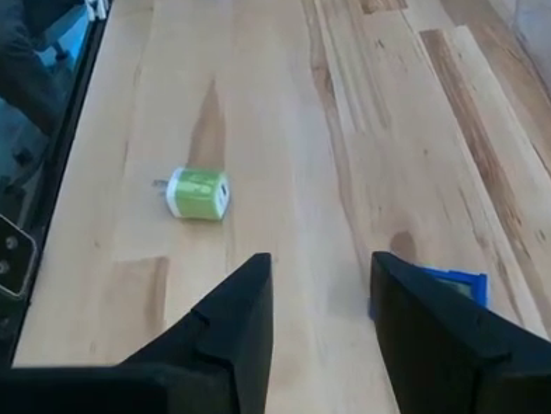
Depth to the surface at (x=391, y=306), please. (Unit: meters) 0.089
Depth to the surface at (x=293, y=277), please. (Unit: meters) 0.290
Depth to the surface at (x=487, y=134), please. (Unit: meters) 0.332
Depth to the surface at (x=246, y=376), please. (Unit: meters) 0.068
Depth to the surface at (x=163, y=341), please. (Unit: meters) 0.065
